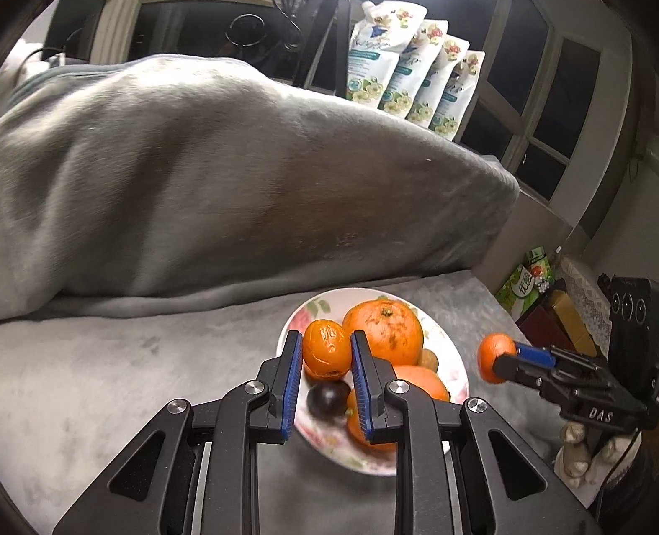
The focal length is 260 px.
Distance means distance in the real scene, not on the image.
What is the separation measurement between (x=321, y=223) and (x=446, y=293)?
23.5 cm

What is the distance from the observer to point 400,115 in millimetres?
376

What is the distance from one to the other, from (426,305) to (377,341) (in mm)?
163

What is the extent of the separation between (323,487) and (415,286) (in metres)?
0.281

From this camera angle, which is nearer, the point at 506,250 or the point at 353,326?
the point at 353,326

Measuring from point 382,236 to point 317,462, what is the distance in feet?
0.774

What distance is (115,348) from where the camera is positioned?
0.157m

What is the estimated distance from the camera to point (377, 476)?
0.147 m

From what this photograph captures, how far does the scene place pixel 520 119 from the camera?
1.212 metres

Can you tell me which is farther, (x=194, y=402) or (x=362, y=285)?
(x=362, y=285)

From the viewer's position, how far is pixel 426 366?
0.695 feet

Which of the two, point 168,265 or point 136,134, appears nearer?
point 136,134

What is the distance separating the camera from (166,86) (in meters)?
0.111

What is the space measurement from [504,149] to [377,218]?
188.6 cm

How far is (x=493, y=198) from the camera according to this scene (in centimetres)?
32.8

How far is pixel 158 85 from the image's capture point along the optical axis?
4.26 inches

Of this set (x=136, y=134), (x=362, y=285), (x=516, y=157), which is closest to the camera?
(x=136, y=134)

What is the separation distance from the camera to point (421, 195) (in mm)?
265

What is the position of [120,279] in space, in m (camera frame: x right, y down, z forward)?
(-0.195, 0.010, 0.181)

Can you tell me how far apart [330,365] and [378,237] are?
0.203m

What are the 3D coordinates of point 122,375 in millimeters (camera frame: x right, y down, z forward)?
(-168, 86, 144)

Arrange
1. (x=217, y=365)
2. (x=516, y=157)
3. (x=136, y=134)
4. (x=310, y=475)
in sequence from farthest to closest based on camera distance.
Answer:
(x=516, y=157) → (x=217, y=365) → (x=310, y=475) → (x=136, y=134)

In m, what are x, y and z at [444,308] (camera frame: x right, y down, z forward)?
(0.160, 0.056, 0.330)
